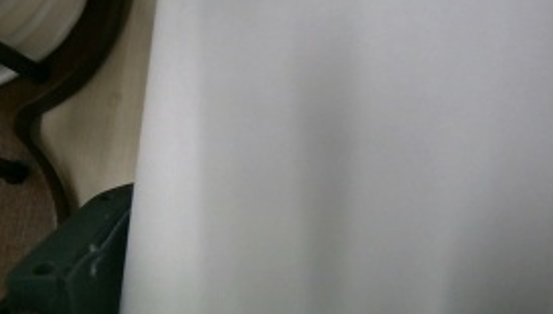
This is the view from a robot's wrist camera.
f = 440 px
Prompt: Where along the depth axis is the point at x=529, y=231, counting from the camera?
A) 5.7cm
B) 2.7cm
C) 11.7cm
Response: A) 5.7cm

Prompt: Which has the lower depth value, the point at x=57, y=191 or the point at x=470, y=274?
A) the point at x=470, y=274
B) the point at x=57, y=191
Response: A) the point at x=470, y=274

Prompt: Which is closest to the camera between the point at x=43, y=272 and the point at x=110, y=31?
A) the point at x=43, y=272
B) the point at x=110, y=31
Response: A) the point at x=43, y=272

Prompt: What is the distance between the point at x=242, y=229 and the point at x=21, y=154, measured point to point?
A) 8.3cm
B) 13.3cm
Response: B) 13.3cm

Prompt: Can you tell me whether the point at x=21, y=154 or the point at x=242, y=229 is closer to the camera?
A) the point at x=242, y=229
B) the point at x=21, y=154
Response: A) the point at x=242, y=229

Prompt: What's the distance between the point at x=470, y=274 and the point at x=529, y=231? Give it in centimeters.
Response: 1.0cm

Prompt: Say how far the point at x=43, y=272 is from the point at x=110, y=31.
A) 12.7cm
B) 25.5cm
Response: A) 12.7cm

